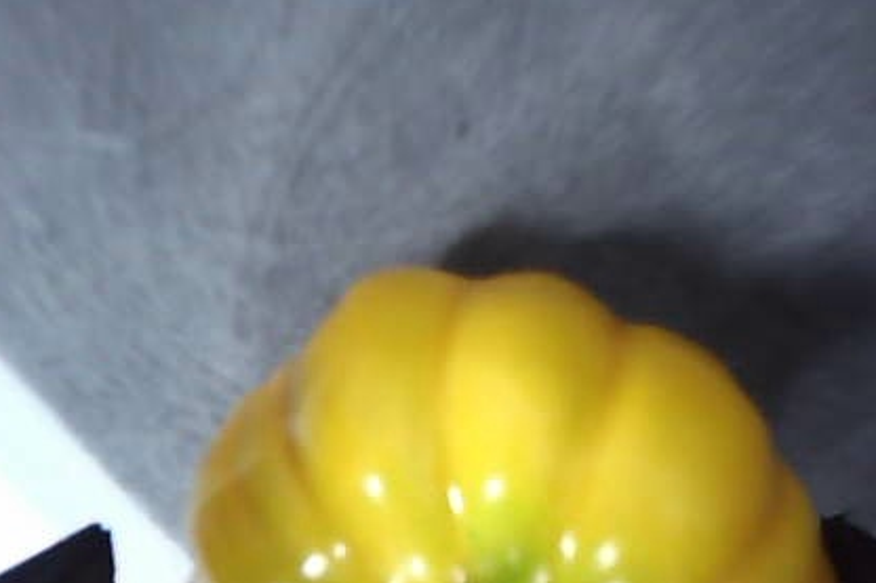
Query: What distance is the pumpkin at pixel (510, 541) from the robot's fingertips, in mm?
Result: 30mm.
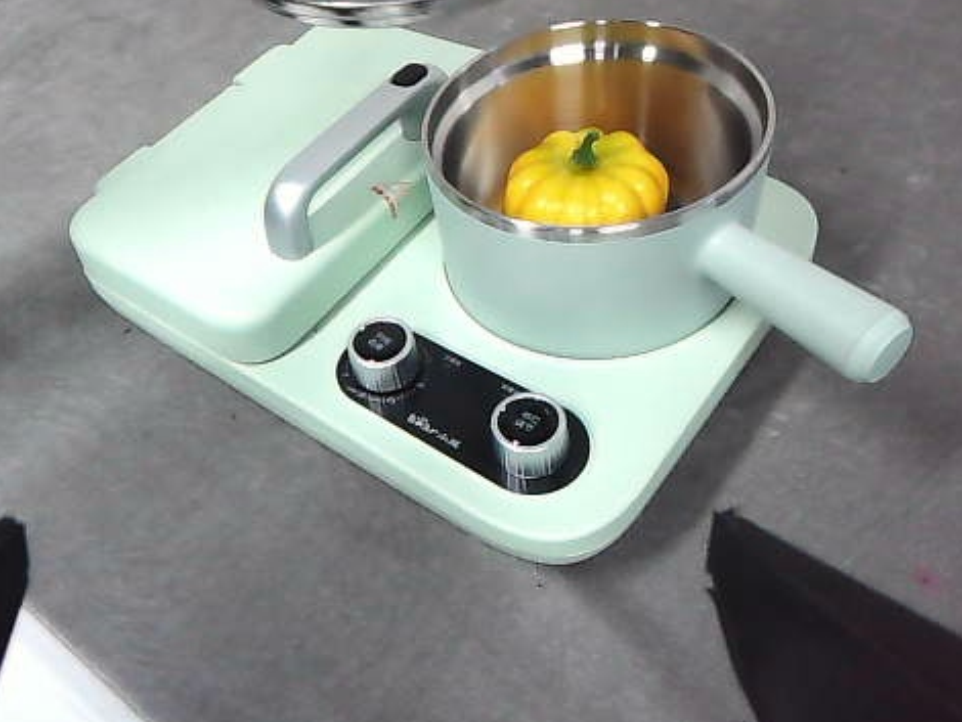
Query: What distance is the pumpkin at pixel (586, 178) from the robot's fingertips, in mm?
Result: 358mm.
